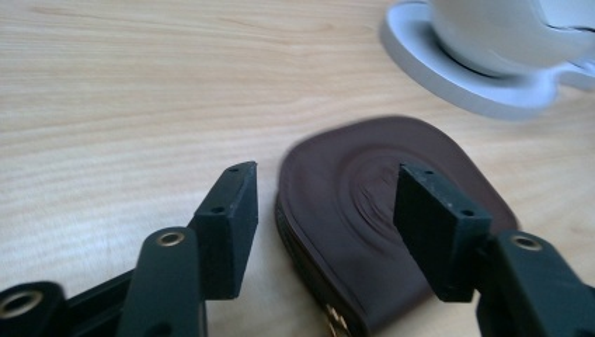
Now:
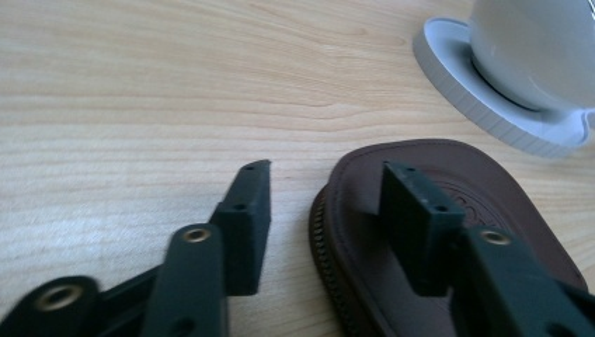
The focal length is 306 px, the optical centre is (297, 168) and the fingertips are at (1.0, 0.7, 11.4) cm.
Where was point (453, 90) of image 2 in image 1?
[419, 70]
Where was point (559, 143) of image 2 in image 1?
[527, 107]
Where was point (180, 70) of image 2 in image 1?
[160, 89]
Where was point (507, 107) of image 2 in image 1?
[472, 79]
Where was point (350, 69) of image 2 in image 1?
[317, 64]
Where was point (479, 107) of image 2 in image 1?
[444, 83]
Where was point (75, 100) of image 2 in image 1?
[74, 127]
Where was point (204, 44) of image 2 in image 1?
[179, 62]
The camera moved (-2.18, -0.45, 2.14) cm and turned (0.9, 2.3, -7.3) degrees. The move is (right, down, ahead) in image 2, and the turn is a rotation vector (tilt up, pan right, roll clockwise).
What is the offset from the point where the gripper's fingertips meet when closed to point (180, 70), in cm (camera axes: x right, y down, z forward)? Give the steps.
In image 1: (160, 89)
Lens distortion: small
Without the rotation = (160, 89) rotated by (-0.9, -2.3, 7.3) degrees = (157, 75)
Shift in x = 157 − 180 = -23 px
Pixels from centre = 157 − 297 = -140 px
Depth = (focal length × move right − pixels from centre × move ahead) / shift = (306 × (-2.18) − (-140) × 2.14) / (-23) = (-667.08 − (-299.6)) / (-23) = -367.48 / (-23) = 16.0 cm
Right of the camera = (x − centre x) × depth / focal length = (180 − 297) × 16.0 / 306 = -6.1 cm
Down from the camera = (y − centre y) × depth / focal length = (70 − 168) × 16.0 / 306 = -5.1 cm
From the fingertips = (right, down, depth) − fingertips = (-6.1, -5.1, 16.0) − (1.0, 0.7, 11.4) = (-7.1, -5.8, 4.6) cm
If I closed now, would that point be between the fingertips? no
